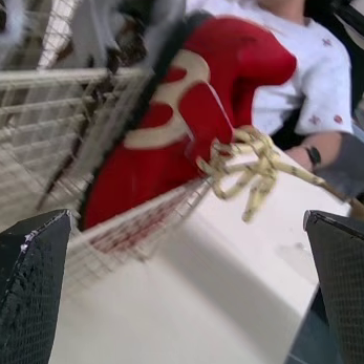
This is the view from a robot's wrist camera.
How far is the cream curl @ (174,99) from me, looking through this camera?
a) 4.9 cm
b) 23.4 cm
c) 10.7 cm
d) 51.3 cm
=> b) 23.4 cm
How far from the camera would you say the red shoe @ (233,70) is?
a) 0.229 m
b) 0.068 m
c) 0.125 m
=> a) 0.229 m
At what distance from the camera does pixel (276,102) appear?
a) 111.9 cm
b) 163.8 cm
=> a) 111.9 cm
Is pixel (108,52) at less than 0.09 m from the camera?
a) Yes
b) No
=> b) No
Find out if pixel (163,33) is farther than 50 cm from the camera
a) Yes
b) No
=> b) No
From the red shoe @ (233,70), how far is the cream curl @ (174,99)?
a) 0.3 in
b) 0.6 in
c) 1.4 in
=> c) 1.4 in
